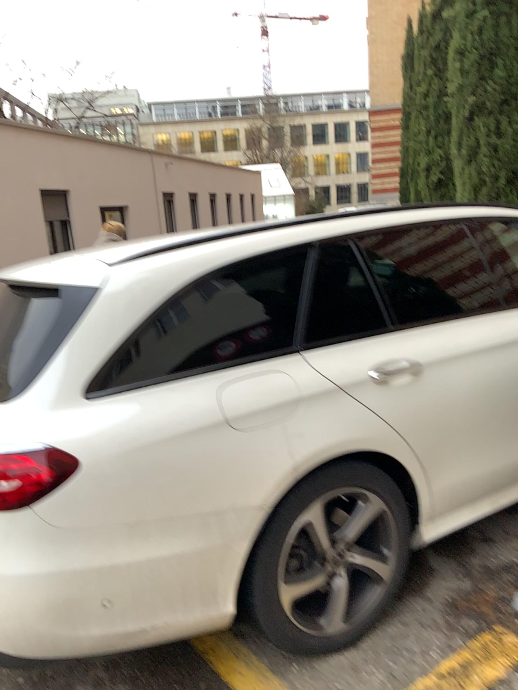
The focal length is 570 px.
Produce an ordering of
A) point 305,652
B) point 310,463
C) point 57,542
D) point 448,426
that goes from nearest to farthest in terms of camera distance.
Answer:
point 57,542
point 310,463
point 305,652
point 448,426

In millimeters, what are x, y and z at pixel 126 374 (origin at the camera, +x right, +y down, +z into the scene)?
(-382, 109, 1672)

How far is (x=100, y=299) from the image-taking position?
1.71 meters

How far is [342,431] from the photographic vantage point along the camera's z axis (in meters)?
1.83

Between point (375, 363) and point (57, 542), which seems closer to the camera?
point (57, 542)

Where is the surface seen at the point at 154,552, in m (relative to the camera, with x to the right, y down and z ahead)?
(-0.28, 0.59, 1.57)

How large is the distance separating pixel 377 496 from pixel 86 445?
101 cm

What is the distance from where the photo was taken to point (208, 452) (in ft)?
5.36

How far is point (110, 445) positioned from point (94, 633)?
0.52 m

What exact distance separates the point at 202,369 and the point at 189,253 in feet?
1.33

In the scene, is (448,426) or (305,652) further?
(448,426)

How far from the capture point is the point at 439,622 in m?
2.02

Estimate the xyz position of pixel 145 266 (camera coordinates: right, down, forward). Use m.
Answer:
(-0.35, -0.22, 1.81)

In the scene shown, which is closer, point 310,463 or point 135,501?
point 135,501

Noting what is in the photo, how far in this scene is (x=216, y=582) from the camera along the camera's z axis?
167 cm

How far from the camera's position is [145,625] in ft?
5.29

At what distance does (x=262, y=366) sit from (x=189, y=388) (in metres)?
0.25

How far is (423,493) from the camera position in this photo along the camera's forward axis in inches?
81.6

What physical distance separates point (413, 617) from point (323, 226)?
57.2 inches

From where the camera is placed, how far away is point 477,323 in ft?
7.32

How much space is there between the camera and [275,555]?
1758 mm

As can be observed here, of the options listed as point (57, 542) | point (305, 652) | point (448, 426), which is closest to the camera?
point (57, 542)

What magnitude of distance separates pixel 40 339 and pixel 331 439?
0.93 metres
